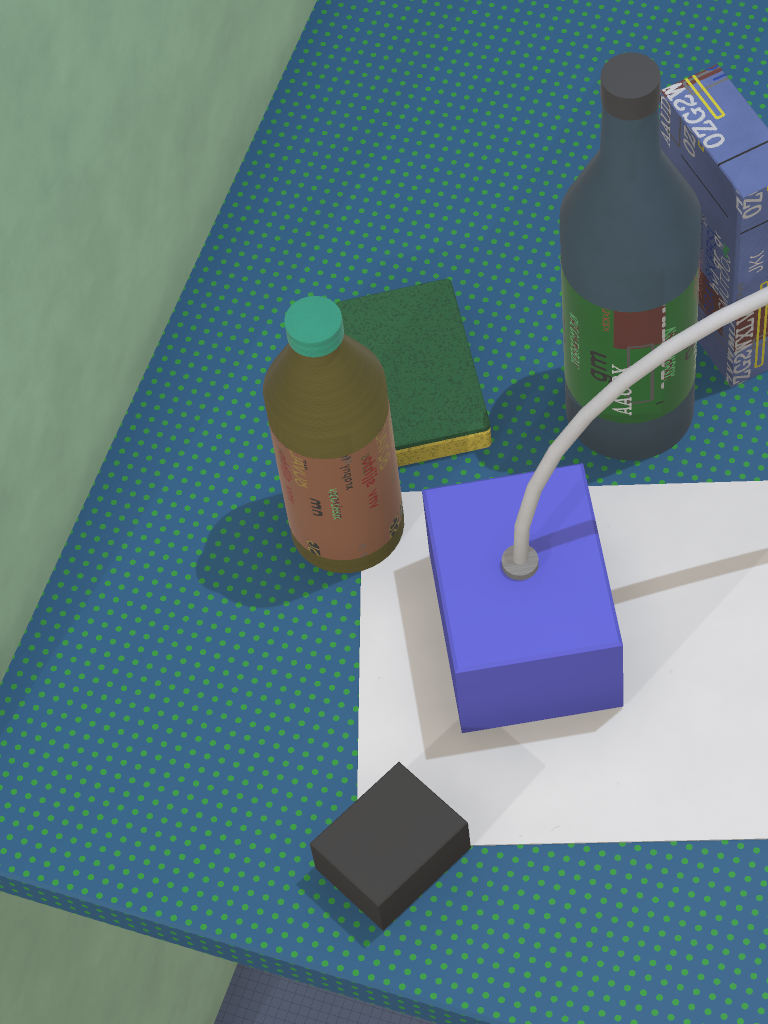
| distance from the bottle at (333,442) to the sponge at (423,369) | 0.6 feet. |
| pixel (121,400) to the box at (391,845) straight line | 1.1 feet. |
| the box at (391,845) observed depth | 4.8 feet. |
